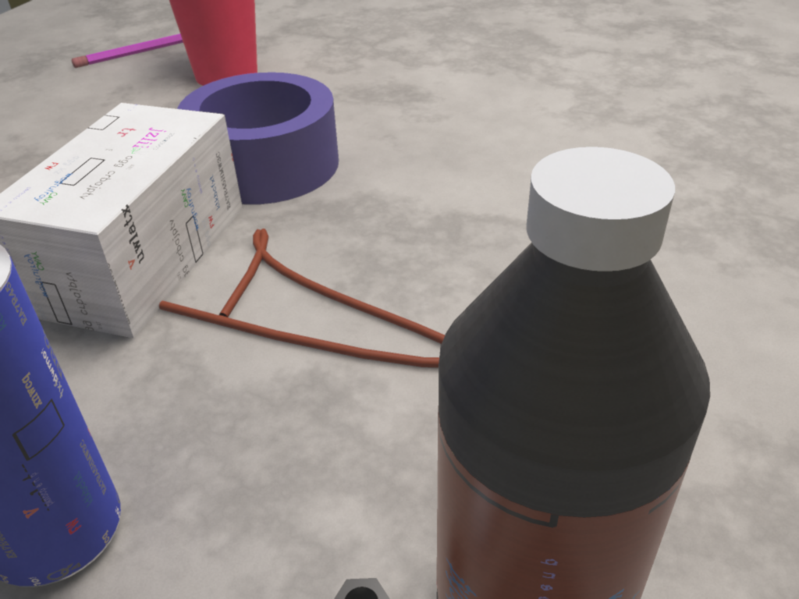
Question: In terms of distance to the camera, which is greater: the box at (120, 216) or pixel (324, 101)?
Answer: Pixel (324, 101).

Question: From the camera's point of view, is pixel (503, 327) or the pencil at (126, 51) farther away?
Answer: The pencil at (126, 51).

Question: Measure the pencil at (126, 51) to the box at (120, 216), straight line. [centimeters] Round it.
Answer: 41 cm.

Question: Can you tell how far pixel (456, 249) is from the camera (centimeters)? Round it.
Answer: 45 cm.

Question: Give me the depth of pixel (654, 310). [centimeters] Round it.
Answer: 17 cm.

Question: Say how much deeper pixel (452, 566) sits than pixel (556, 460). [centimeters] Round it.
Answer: 6 cm.

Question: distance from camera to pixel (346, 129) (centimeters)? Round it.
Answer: 57 cm.

